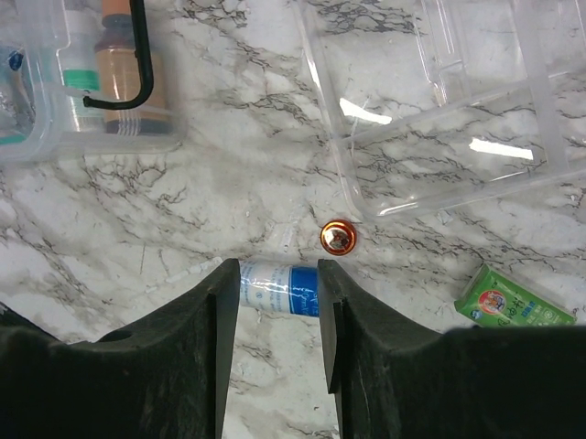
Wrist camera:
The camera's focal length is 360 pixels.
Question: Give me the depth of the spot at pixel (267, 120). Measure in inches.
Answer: 10.4 in

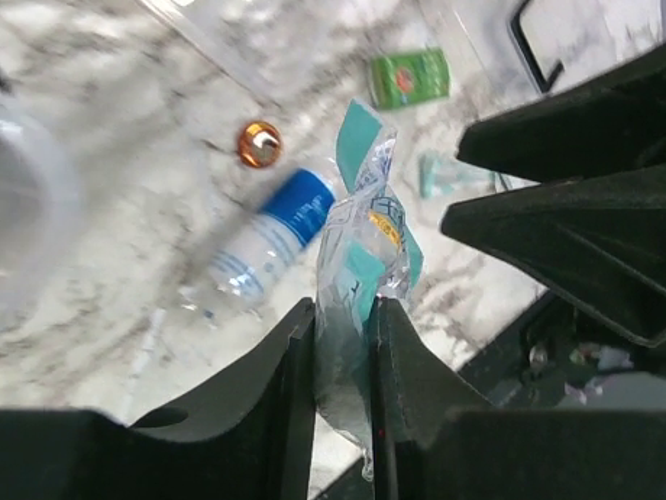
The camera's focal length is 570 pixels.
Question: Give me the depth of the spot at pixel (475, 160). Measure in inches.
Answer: 8.4 in

